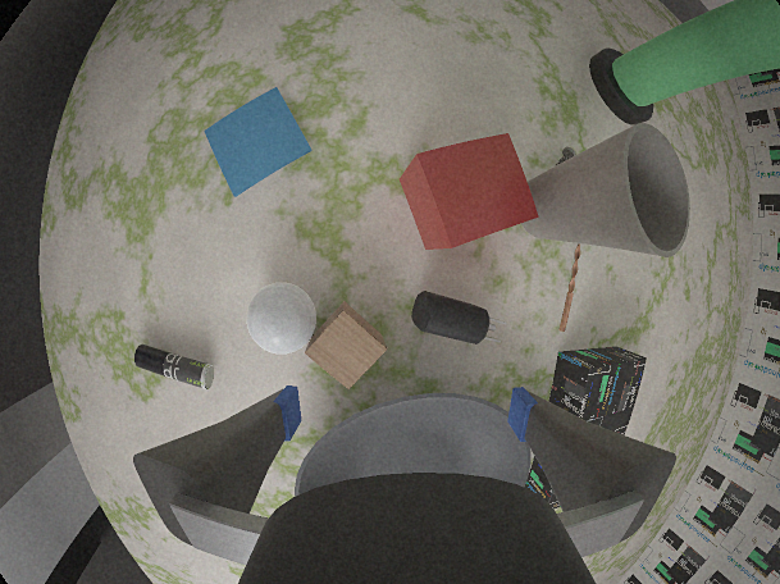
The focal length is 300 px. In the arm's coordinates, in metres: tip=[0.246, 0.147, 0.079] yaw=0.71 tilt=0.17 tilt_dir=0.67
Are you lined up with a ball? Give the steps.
Ball: at (281, 318)
Where the gripper would land: (387, 361)
Gap right in the image ≈ -0.063 m
Gap up in the image ≈ 0.041 m
Image right, in the arm's axes = (cos(yaw), sin(yaw)) = (cos(0.71), sin(0.71)) = (0.758, 0.652)
Image up, in the arm's axes = (-sin(yaw), cos(yaw)) = (-0.652, 0.758)
Move = gap right * image right + gap up * image up = -0.063 * (0.758, 0.652) + 0.041 * (-0.652, 0.758) = (-0.074, -0.010) m
New position = tip + move = (0.246, 0.147) + (-0.074, -0.010) = (0.172, 0.137) m
Length of the move = sqrt((-0.074)^2 + (-0.010)^2) = 0.075 m
Lined up (within 0.02 m)? 0.075 >= 0.02, so no
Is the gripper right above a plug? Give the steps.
Plug: at (452, 318)
Where the gripper would land: (387, 361)
Gap right in the image ≈ 0.033 m
Gap up in the image ≈ 0.037 m
Image right, in the arm's axes = (cos(yaw), sin(yaw)) = (cos(0.71), sin(0.71)) = (0.758, 0.652)
Image up, in the arm's axes = (-sin(yaw), cos(yaw)) = (-0.652, 0.758)
Move = gap right * image right + gap up * image up = 0.033 * (0.758, 0.652) + 0.037 * (-0.652, 0.758) = (0.001, 0.050) m
New position = tip + move = (0.246, 0.147) + (0.001, 0.050) = (0.247, 0.197) m
Length of the move = sqrt(0.001^2 + 0.050^2) = 0.050 m
Lined up (within 0.02 m)? 0.050 >= 0.02, so no
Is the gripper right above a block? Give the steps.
Block: at (346, 345)
Where the gripper would land: (387, 361)
Gap right in the image ≈ -0.028 m
Gap up in the image ≈ 0.023 m
Image right, in the arm's axes = (cos(yaw), sin(yaw)) = (cos(0.71), sin(0.71)) = (0.758, 0.652)
Image up, in the arm's axes = (-sin(yaw), cos(yaw)) = (-0.652, 0.758)
Move = gap right * image right + gap up * image up = -0.028 * (0.758, 0.652) + 0.023 * (-0.652, 0.758) = (-0.036, -0.001) m
New position = tip + move = (0.246, 0.147) + (-0.036, -0.001) = (0.210, 0.146) m
Length of the move = sqrt((-0.036)^2 + (-0.001)^2) = 0.036 m
Lined up (within 0.02 m)? 0.036 >= 0.02, so no
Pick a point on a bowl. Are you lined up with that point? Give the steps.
Bowl: at (419, 442)
Where the gripper would land: (387, 361)
Gap right in the image ≈ 0.024 m
Gap up in the image ≈ -0.069 m
Image right, in the arm's axes = (cos(yaw), sin(yaw)) = (cos(0.71), sin(0.71)) = (0.758, 0.652)
Image up, in the arm's axes = (-sin(yaw), cos(yaw)) = (-0.652, 0.758)
Move = gap right * image right + gap up * image up = 0.024 * (0.758, 0.652) + (-0.069) * (-0.652, 0.758) = (0.063, -0.037) m
New position = tip + move = (0.246, 0.147) + (0.063, -0.037) = (0.309, 0.110) m
Length of the move = sqrt(0.063^2 + (-0.037)^2) = 0.073 m
Lined up (within 0.02 m)? 0.073 >= 0.02, so no
